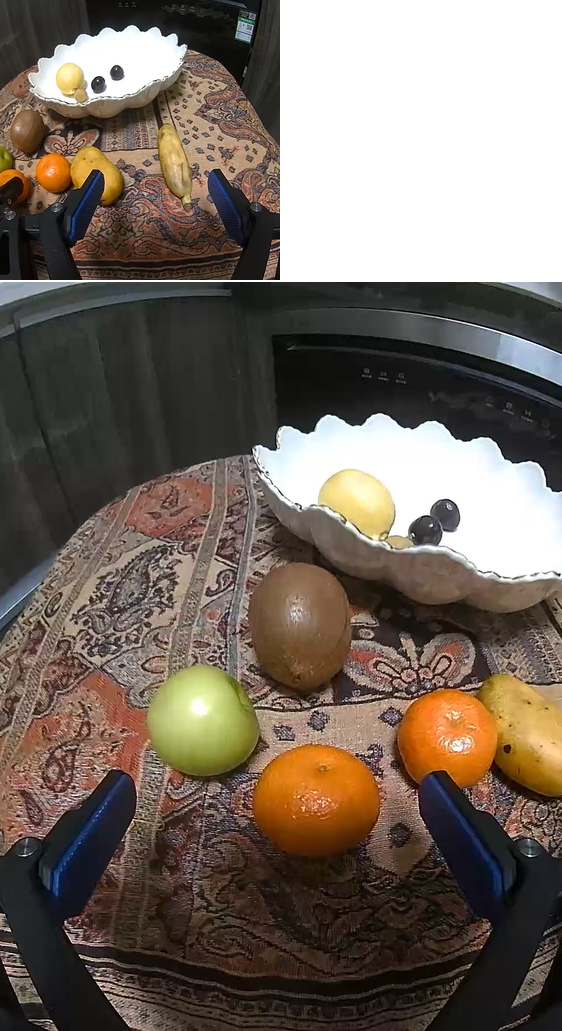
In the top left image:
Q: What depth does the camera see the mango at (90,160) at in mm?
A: 173
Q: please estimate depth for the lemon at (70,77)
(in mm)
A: 264
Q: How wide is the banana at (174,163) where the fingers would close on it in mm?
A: 30
